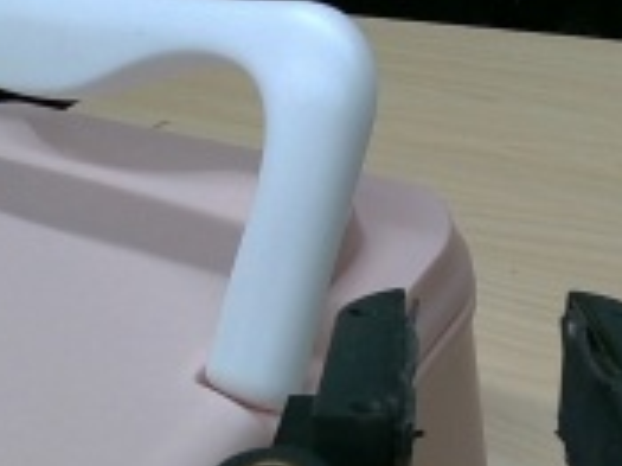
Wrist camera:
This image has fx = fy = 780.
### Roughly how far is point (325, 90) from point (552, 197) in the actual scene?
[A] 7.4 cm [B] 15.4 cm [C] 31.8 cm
[C]

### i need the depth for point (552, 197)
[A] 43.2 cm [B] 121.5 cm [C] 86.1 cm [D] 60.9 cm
[A]

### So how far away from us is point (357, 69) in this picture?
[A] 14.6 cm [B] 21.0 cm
[A]

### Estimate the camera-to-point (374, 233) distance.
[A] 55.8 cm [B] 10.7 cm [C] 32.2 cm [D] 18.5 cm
[D]

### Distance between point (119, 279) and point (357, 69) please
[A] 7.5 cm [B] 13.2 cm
[A]

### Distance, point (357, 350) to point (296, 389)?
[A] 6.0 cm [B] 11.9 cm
[A]

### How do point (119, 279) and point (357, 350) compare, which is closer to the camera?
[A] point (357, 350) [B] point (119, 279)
[A]

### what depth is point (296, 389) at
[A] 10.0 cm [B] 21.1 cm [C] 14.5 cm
[C]

